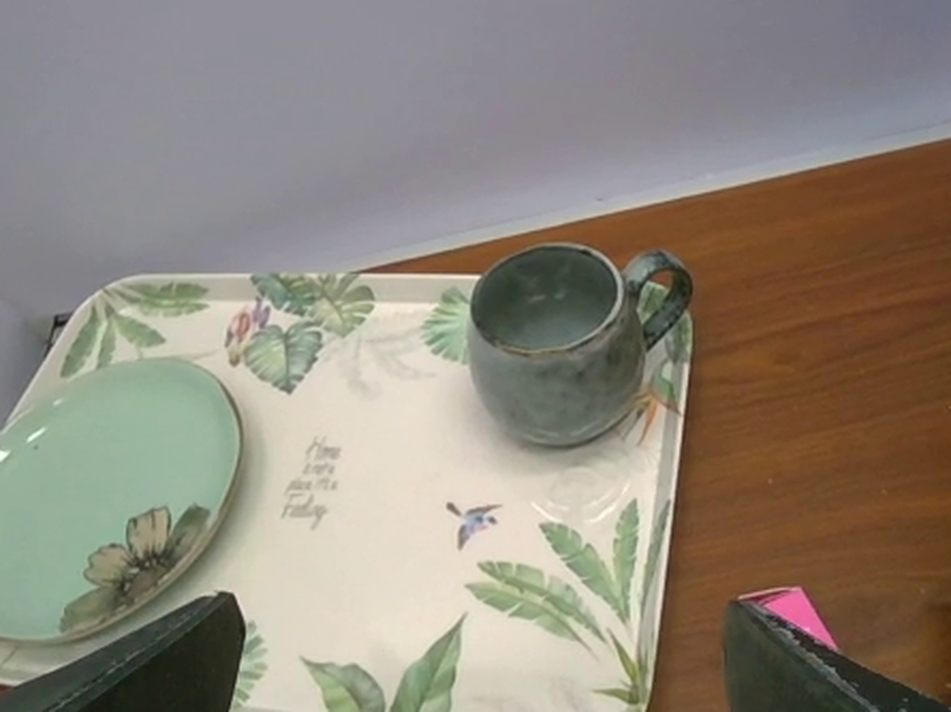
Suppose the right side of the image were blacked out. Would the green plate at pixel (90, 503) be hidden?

No.

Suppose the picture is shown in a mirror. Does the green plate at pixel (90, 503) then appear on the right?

Yes.

